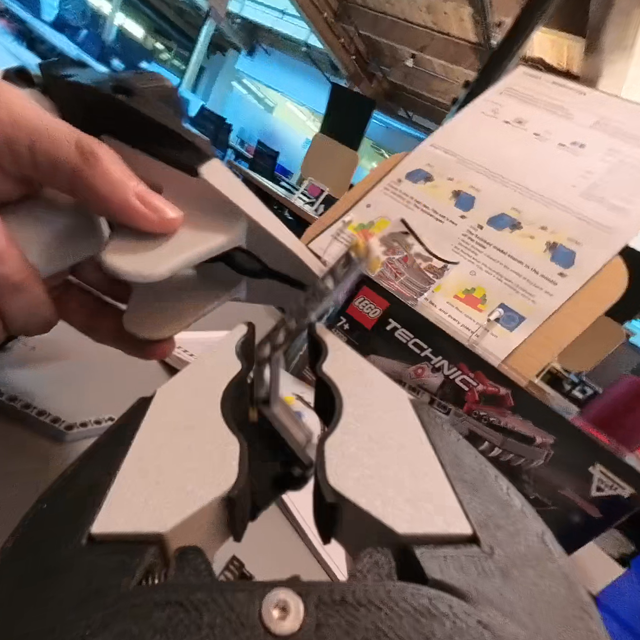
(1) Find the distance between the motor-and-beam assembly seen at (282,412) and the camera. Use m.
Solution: 0.123 m, roughly.
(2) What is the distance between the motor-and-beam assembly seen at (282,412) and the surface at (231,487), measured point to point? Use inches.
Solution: They're about 2.2 in apart.
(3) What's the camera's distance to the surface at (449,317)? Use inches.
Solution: Around 17.5 in.
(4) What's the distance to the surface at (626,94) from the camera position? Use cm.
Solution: About 365.3 cm.
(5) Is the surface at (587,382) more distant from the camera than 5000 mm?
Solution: nope
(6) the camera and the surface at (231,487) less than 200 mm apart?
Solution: yep
